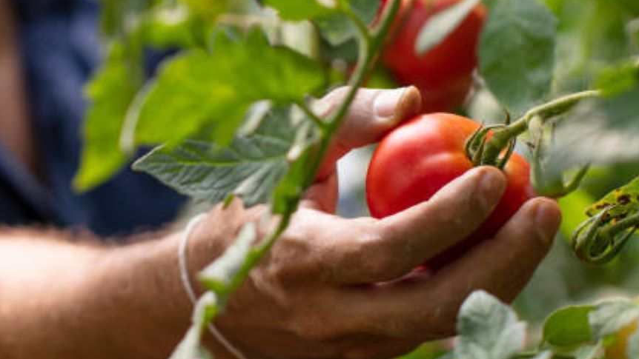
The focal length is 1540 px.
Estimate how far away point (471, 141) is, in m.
0.686
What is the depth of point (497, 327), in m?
0.556
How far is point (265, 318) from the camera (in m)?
0.792
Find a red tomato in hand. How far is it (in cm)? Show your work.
Location: (434, 169)
Opposite edges: (373, 155), (529, 198)
Size in pixels = √((529 - 373)² + (198 - 155)²) = 162 px
Real size ≈ 7.3 cm
Distance from the camera = focal length · real size / size in pixels = 1540 · 7.3 / 162 = 69.4 cm
